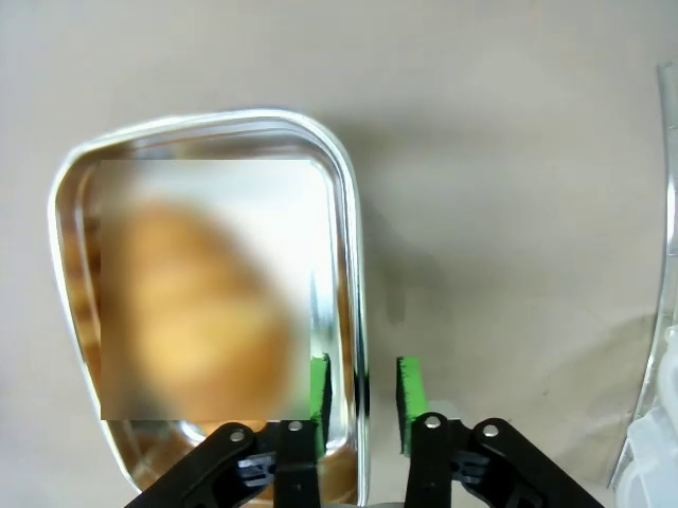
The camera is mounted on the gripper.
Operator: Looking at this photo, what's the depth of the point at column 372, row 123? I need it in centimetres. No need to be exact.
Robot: about 17 centimetres
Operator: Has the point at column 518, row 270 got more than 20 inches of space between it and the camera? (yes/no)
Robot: no
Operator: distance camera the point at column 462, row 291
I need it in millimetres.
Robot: about 181 millimetres
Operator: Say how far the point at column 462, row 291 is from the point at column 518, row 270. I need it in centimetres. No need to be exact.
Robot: about 3 centimetres
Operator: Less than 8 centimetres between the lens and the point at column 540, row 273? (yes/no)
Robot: no
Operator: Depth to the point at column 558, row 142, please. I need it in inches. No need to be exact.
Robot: about 6 inches
